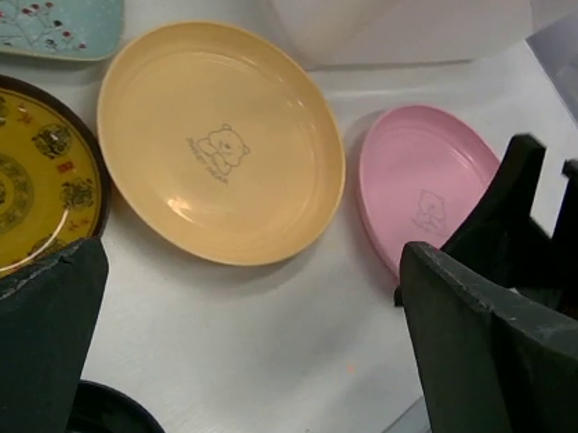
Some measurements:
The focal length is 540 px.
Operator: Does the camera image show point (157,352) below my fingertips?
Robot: Yes.
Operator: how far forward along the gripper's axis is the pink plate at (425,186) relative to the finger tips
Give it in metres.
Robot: About 0.253 metres, forward only.
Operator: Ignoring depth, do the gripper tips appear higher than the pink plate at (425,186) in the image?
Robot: No.
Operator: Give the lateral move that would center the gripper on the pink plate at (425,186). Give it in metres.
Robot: Roughly 0.153 metres to the right for the pink plate at (425,186).
